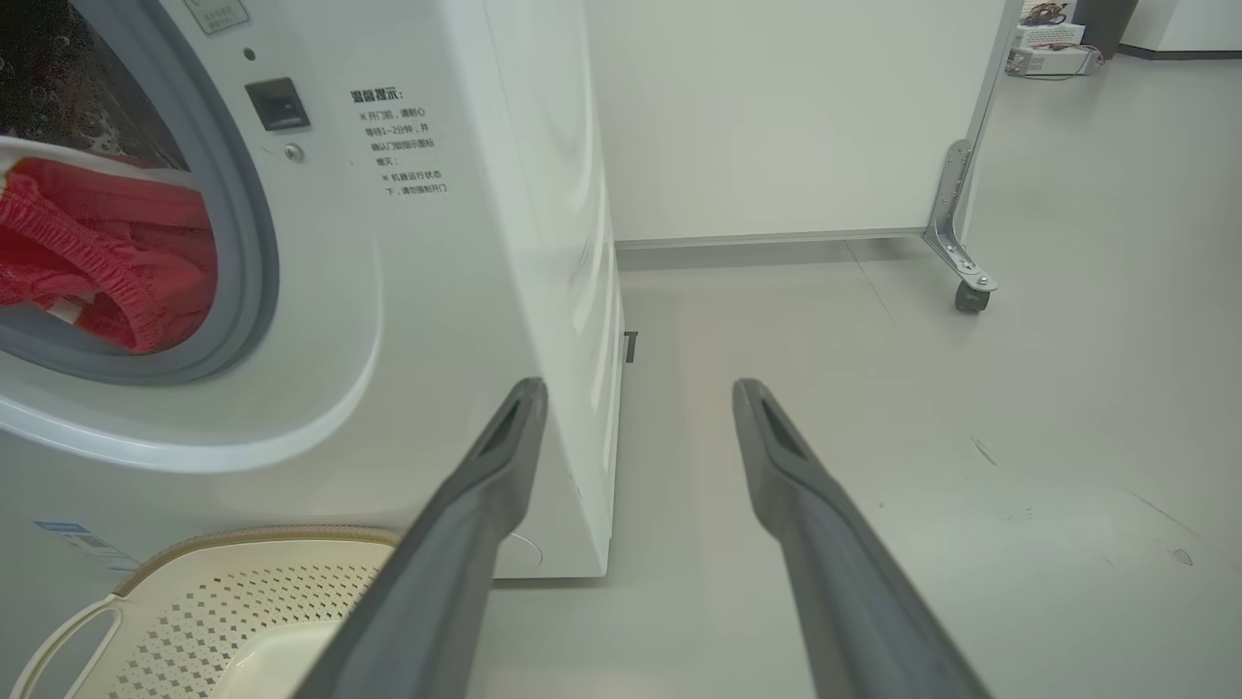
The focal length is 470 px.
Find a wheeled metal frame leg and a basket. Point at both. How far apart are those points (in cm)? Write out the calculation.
Wheeled metal frame leg: pixel (976, 287), depth ≈ 72.2 cm
Basket: pixel (230, 608), depth ≈ 43.9 cm
Gap in the image plane ≈ 100.4 cm
Depth gap = 72.2 − 43.9 = 28.3 cm
Total distance = √(gap in the image plane² + depth gap²) = √(100.4² + 28.3²) = 104.3 cm
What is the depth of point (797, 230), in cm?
85.0
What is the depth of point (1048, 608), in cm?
41.7
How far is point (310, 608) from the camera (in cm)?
45.7
